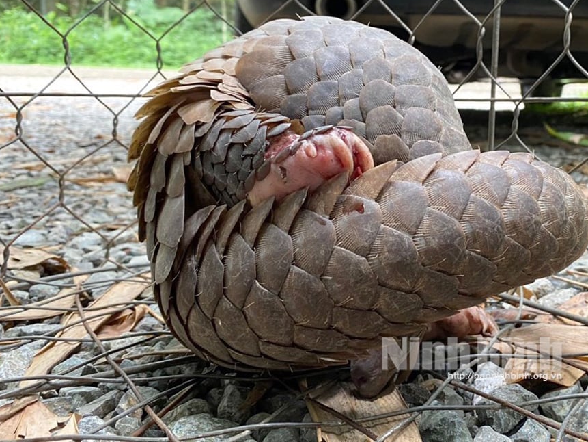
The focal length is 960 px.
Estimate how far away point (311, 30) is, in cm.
51.4
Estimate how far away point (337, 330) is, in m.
0.444
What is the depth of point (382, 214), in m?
0.430
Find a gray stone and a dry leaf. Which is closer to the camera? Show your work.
Gray stone: at (505, 414), depth ≈ 48.1 cm
Dry leaf: at (78, 329), depth ≈ 58.1 cm
Depths: 48.1 < 58.1
Closer to the camera: gray stone
